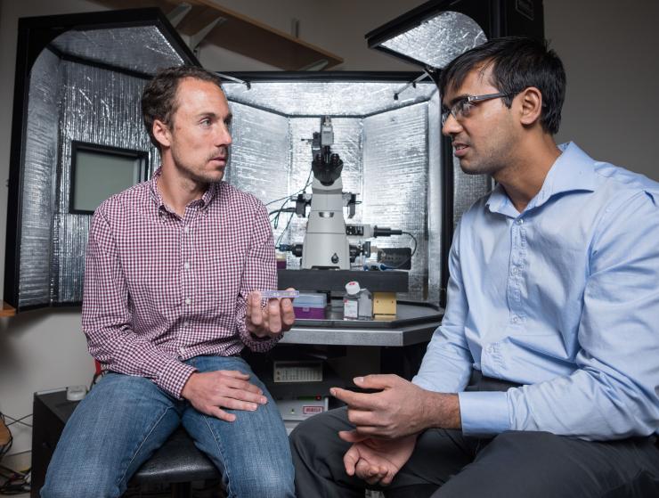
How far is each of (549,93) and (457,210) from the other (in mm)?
809

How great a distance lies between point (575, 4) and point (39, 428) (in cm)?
237

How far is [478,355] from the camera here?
966 mm

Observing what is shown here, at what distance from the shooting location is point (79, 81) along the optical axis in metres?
1.79

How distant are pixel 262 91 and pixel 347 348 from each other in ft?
4.08

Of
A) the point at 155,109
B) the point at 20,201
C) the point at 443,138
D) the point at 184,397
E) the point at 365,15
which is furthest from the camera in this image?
the point at 365,15

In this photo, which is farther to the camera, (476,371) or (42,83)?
(42,83)

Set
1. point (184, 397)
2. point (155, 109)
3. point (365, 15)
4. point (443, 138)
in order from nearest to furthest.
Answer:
point (184, 397) < point (155, 109) < point (443, 138) < point (365, 15)

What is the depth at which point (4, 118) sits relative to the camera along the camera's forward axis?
1.80 m

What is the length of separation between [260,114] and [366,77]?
0.52m

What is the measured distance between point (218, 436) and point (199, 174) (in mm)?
606

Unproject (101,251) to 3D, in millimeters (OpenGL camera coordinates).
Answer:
(-524, -6, -1098)

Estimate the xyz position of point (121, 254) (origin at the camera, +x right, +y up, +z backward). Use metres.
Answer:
(-0.48, -0.01, -1.10)

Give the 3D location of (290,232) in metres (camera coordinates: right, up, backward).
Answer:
(-0.17, 0.07, -2.16)

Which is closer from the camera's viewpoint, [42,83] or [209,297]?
[209,297]

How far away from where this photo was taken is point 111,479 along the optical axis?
32.2 inches

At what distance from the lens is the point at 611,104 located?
172 cm

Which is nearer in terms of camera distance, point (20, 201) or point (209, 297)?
point (209, 297)

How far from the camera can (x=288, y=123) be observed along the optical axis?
2.16 m

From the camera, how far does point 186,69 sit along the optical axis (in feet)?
3.99

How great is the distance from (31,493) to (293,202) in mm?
1394

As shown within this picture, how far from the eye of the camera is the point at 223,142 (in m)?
1.18

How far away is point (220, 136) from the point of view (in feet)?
3.86
